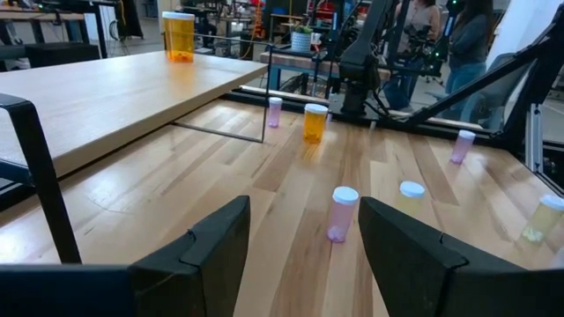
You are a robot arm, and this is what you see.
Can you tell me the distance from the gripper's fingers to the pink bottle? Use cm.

I estimate 20.9 centimetres.

